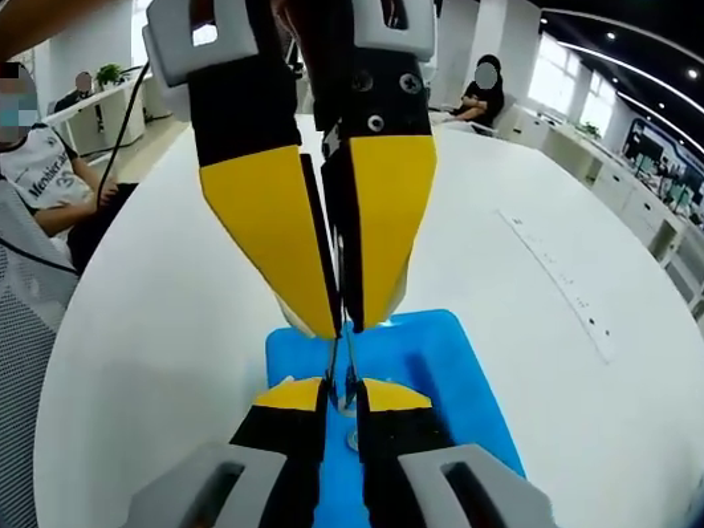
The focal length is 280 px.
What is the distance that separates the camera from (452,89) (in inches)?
141.41

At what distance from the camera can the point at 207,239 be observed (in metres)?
0.277

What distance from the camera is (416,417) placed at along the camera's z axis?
0.076 m

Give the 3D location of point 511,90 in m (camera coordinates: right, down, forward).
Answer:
(2.494, -2.650, 3.230)

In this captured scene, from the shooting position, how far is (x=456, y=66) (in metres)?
3.358

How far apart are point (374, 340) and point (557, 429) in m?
0.189

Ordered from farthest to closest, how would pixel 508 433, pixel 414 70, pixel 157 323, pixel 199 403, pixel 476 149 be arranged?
pixel 476 149, pixel 157 323, pixel 199 403, pixel 508 433, pixel 414 70

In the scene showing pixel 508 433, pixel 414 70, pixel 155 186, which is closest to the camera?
pixel 414 70

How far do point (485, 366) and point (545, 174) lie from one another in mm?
704

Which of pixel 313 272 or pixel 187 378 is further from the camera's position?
pixel 187 378

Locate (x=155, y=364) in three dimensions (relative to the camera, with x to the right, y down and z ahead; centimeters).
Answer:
(-15.1, 7.9, 16.9)

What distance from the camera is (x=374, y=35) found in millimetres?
50

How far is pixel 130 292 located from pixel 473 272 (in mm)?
360

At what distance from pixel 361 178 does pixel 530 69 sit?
509.4 centimetres

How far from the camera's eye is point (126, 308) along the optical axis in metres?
0.196

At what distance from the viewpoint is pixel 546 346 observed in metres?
0.226

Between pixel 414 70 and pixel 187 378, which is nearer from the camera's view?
pixel 414 70

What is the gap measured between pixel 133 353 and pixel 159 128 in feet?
12.723

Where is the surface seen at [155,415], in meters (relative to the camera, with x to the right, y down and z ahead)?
(-0.137, 0.109, 0.140)

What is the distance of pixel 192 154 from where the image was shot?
0.431m

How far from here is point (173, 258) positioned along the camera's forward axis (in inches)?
9.85

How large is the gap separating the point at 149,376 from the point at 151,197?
0.281 meters

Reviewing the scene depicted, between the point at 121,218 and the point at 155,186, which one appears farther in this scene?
the point at 155,186
